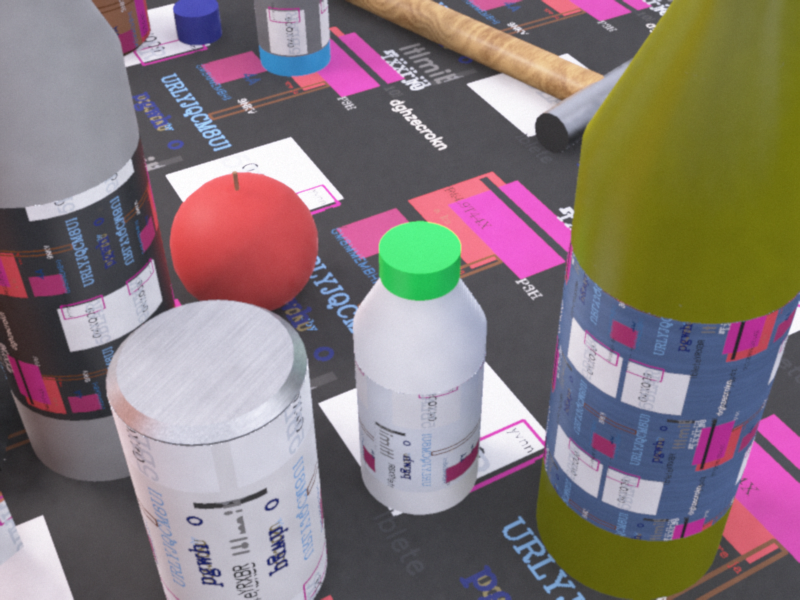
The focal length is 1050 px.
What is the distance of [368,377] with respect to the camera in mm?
403

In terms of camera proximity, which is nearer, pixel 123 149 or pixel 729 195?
pixel 729 195

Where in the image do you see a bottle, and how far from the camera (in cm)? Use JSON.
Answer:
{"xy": [419, 373], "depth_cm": 38.8}

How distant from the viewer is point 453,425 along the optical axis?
0.41m

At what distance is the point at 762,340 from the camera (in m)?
0.33

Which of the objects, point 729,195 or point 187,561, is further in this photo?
point 187,561

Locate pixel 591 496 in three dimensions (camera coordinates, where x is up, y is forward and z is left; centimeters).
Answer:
(-7.2, 38.4, -7.0)

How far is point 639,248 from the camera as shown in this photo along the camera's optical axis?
0.30 metres

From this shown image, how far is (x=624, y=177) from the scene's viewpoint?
299mm

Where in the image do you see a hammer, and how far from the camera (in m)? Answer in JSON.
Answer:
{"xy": [511, 63], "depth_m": 0.696}

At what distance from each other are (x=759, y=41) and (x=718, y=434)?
13.7 cm

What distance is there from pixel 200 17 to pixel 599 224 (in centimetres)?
50.2

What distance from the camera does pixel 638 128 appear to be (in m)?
0.29

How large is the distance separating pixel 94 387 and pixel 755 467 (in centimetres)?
28.6

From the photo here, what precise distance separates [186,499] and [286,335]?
0.06 m

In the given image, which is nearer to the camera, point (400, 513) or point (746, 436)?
point (746, 436)

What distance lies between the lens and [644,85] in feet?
0.96

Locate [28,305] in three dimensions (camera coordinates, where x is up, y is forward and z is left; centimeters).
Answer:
(-0.2, 39.1, 13.9)

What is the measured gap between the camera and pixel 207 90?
70.7cm
